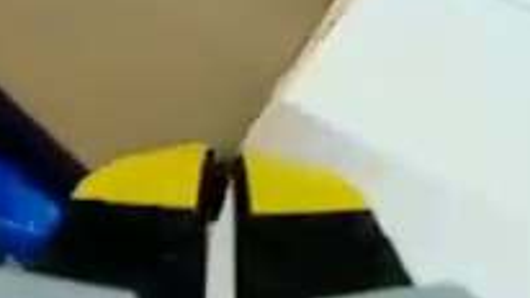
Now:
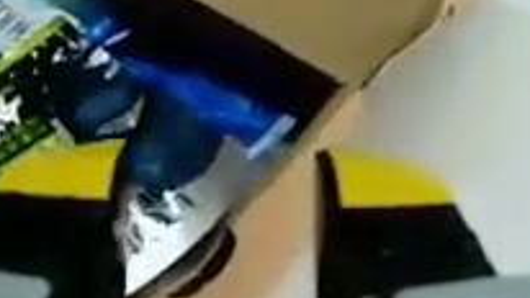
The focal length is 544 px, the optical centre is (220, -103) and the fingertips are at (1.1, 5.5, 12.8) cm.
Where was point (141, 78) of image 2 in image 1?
out of view
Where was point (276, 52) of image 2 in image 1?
[70, 165]
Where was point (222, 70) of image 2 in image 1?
[32, 167]
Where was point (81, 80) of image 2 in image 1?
out of view
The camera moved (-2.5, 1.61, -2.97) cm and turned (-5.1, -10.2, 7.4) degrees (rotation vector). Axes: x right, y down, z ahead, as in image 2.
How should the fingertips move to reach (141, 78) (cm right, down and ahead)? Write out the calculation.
Same point in image 1: out of view, so can't triangulate
Depth by eye ≈ 22.1 cm
Right of the camera ≈ -3.3 cm
Down from the camera ≈ 7.7 cm
From the fingertips = (right, down, depth) - fingertips = (-3.3, 7.7, 22.1) - (1.1, 5.5, 12.8) = (-4.4, 2.2, 9.3) cm
If I closed now, would that point be between the fingertips? no
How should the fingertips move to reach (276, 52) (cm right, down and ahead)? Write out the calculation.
Same point in image 1: (70, 165)
Lens distortion: too large to triangulate
Depth by eye ≈ 19.0 cm
Right of the camera ≈ 2.0 cm
Down from the camera ≈ 5.6 cm
From the fingertips = (right, down, depth) - fingertips = (2.0, 5.6, 19.0) - (1.1, 5.5, 12.8) = (0.9, 0.1, 6.2) cm
If I closed now, would that point be between the fingertips? no
